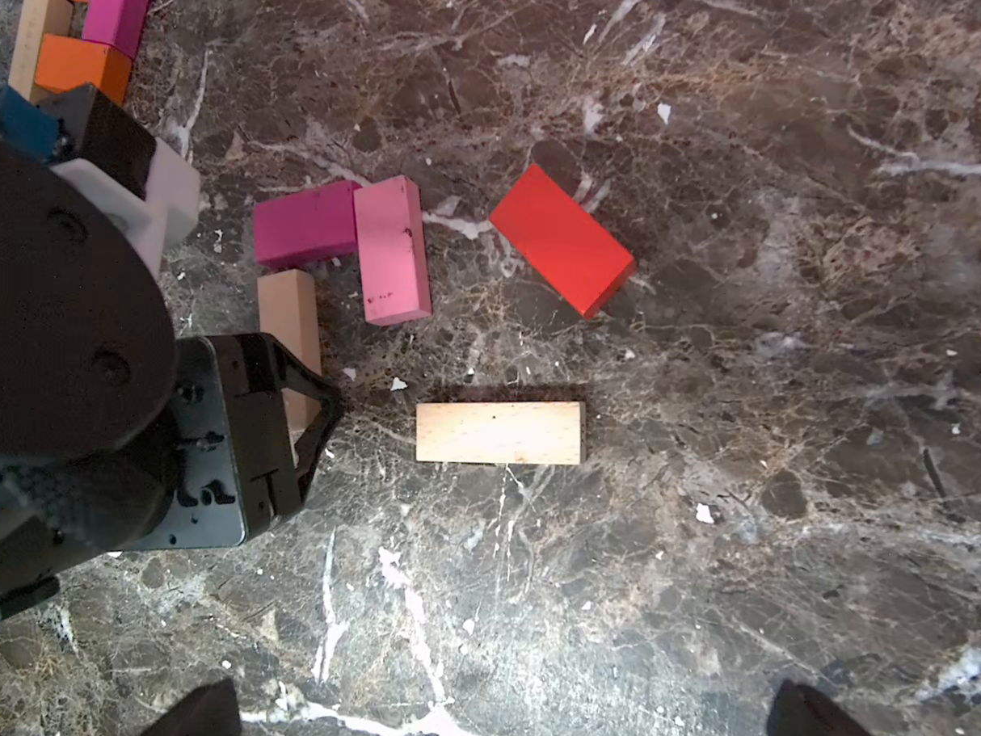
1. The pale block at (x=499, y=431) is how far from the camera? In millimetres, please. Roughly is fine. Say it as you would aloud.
Two hundred thirty-six millimetres
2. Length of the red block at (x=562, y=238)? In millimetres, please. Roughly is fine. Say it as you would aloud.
Sixty-two millimetres
